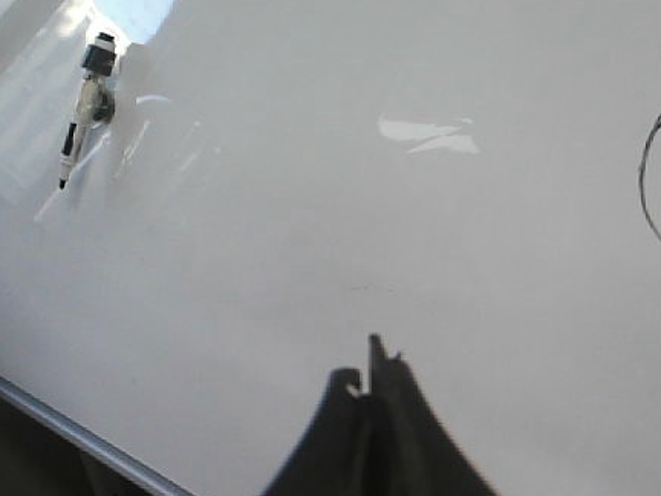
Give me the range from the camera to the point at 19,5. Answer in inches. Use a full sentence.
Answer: The point at 19,5 appears at a camera distance of 29.0 inches.
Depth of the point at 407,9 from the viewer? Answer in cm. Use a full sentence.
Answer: The depth of the point at 407,9 is 47.9 centimetres.
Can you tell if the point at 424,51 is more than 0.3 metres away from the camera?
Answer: yes
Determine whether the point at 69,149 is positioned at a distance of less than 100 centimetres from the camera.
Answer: yes
